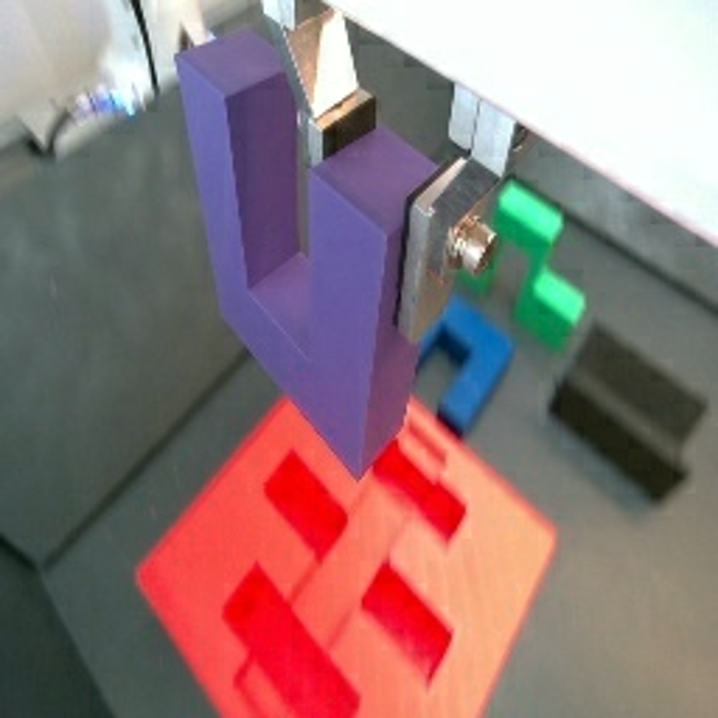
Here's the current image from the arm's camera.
<question>What's the z-distance of point <79, 405> from the camera?</question>
<answer>15.1 inches</answer>
<question>I'd like the distance from the camera to point <138, 332>.</question>
<answer>16.1 inches</answer>
<question>Camera distance of point <452, 618>?</question>
<answer>12.4 inches</answer>
